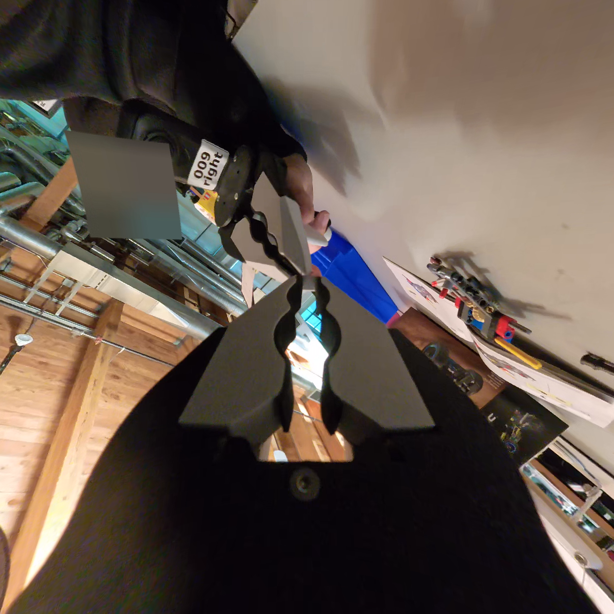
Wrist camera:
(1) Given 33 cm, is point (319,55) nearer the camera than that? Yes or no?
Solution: Yes.
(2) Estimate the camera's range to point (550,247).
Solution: Around 12.4 cm.
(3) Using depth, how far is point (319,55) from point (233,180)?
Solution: Around 11.3 cm.
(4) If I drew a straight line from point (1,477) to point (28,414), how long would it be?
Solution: Around 56.2 cm.
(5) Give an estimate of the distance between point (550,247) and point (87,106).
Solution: Around 35.7 cm.
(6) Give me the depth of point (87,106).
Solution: Around 22.6 cm.
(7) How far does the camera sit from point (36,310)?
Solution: Around 292.3 cm.
